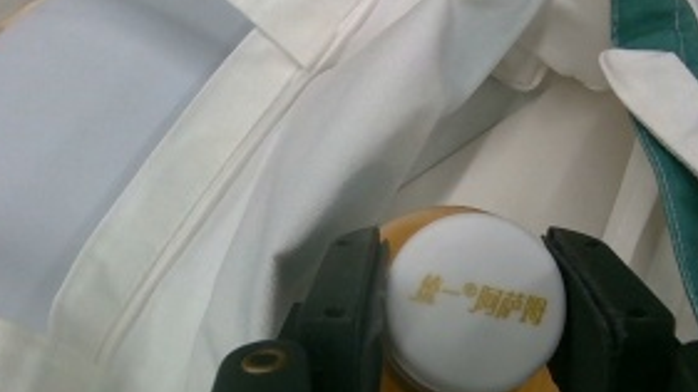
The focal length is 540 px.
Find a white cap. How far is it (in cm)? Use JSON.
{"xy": [475, 296], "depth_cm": 8.9}
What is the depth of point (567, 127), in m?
0.281
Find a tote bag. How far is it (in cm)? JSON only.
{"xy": [418, 85], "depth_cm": 19.0}
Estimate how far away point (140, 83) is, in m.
0.278
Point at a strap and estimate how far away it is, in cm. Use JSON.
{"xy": [696, 127], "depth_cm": 17.8}
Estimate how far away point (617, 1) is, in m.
0.203
